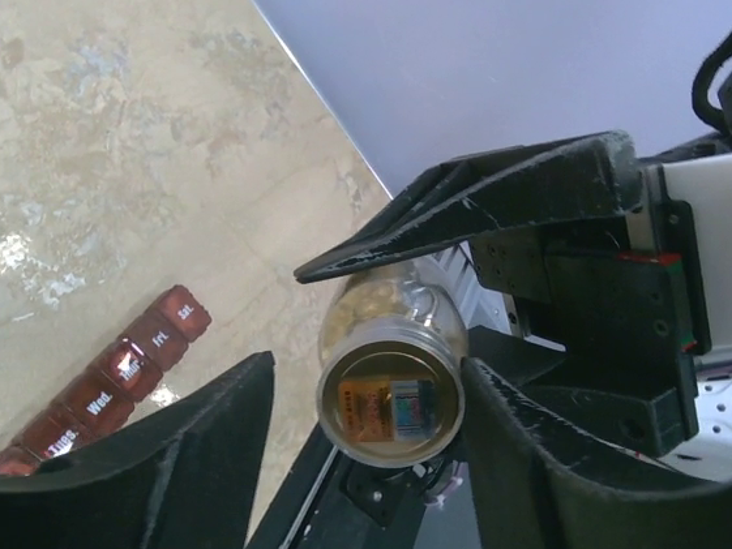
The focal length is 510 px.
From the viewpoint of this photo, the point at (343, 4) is 0.588 m away.
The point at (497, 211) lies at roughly 0.159 m from the camera.
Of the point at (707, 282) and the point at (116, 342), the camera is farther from the point at (116, 342).
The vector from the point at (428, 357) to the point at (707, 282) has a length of 0.086 m.
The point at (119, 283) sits 0.377 m from the camera.
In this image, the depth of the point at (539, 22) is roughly 0.518 m.
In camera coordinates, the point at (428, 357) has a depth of 0.134 m.
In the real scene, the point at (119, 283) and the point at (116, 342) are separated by 0.050 m, point to point.
